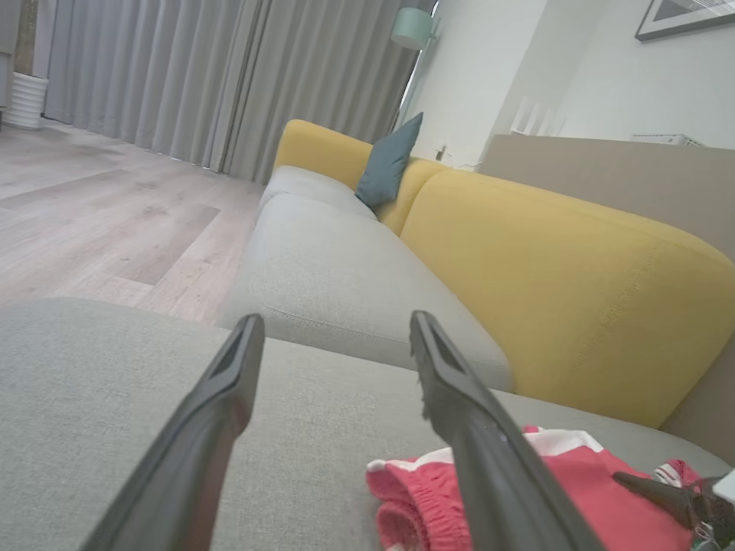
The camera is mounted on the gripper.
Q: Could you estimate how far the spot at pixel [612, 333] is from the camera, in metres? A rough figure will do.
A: 0.67 metres.
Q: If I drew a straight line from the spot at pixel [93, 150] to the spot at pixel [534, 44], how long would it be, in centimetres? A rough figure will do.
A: My estimate is 284 centimetres.
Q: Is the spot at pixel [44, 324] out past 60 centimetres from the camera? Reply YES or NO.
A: NO
